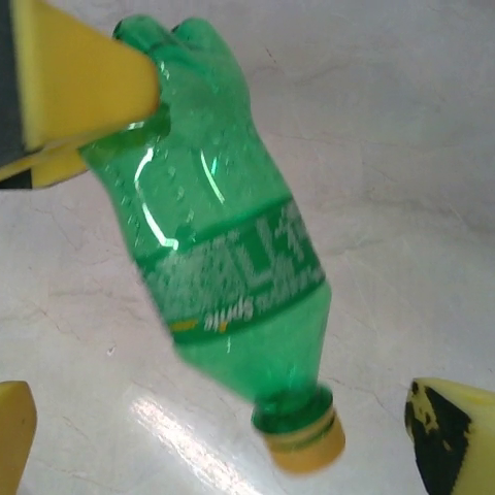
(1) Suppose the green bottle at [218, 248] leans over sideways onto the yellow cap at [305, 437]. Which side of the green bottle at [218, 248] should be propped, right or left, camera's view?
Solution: Right.
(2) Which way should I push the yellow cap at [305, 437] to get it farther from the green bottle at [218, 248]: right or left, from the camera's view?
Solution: Right.
